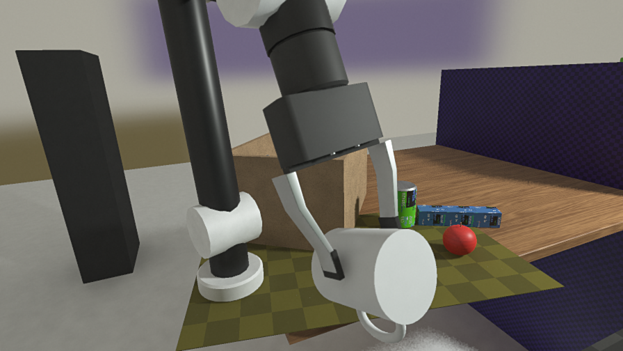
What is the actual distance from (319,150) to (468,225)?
67.5 cm

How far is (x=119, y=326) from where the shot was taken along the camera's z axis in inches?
65.38

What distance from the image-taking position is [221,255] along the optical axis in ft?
1.896

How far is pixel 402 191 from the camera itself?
2.598 ft

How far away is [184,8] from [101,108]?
6.046 feet

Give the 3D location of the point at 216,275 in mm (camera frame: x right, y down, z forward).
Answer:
(-177, 186, 595)

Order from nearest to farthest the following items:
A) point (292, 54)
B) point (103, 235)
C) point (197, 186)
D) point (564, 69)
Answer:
1. point (292, 54)
2. point (197, 186)
3. point (564, 69)
4. point (103, 235)

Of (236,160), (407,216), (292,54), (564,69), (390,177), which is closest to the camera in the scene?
(292,54)

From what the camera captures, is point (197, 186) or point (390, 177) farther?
point (197, 186)

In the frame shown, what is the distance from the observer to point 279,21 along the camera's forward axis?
297mm

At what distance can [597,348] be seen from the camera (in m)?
0.331

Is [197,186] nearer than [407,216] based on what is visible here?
Yes

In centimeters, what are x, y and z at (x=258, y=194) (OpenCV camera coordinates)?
(-12.3, 4.4, 73.8)

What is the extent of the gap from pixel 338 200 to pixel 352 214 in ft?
0.473

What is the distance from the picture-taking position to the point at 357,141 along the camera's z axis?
324 millimetres

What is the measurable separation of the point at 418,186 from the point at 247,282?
0.759 m

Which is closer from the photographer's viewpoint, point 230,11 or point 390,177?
point 230,11

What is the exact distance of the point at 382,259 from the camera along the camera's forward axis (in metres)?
0.286

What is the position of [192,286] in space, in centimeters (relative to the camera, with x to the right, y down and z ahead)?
(-73.3, 68.1, 195.8)

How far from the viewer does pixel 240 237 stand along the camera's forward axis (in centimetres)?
57.5

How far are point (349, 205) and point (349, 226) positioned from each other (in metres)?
0.054

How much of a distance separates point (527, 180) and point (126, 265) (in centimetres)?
227.8

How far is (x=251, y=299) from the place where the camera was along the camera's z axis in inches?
23.07
